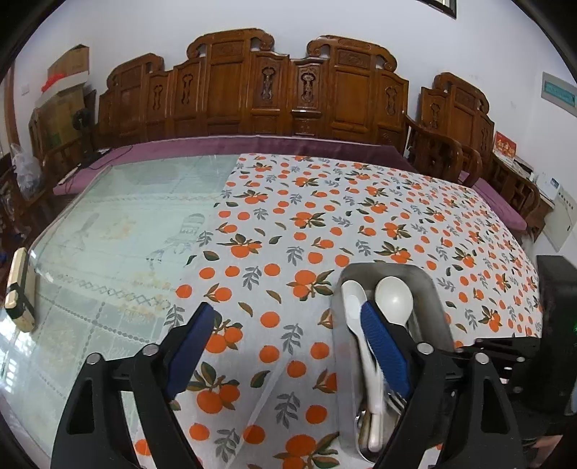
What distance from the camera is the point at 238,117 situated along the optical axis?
107.2 centimetres

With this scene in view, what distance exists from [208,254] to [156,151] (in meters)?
1.014

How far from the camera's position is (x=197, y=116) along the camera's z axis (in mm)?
1061

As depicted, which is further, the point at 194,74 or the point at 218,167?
the point at 194,74

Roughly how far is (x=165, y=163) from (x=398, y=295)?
26.37 inches

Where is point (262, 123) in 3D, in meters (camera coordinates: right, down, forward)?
(-0.142, -0.672, 1.087)

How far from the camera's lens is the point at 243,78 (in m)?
0.960

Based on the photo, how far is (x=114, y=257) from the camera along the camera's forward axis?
297 millimetres

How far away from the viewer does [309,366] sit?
0.676ft

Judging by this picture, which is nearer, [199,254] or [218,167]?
[199,254]

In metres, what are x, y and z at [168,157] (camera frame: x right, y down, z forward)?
(-0.568, -0.417, 0.882)

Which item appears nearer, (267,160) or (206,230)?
(206,230)

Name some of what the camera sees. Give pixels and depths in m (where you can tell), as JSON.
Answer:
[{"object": "narrow spoon", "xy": [352, 299], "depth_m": 0.240}, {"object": "round spoon", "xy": [393, 298], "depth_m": 0.243}, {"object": "tray", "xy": [433, 296], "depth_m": 0.219}, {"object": "pale green glass tabletop", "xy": [126, 217]}, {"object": "orange-printed tablecloth", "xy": [325, 217], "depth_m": 0.391}]

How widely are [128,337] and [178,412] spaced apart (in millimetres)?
117

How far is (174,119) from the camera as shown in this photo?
41.84 inches

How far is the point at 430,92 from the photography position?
90.8 cm

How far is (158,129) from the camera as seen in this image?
3.565 feet

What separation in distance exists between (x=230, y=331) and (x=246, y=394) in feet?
0.242
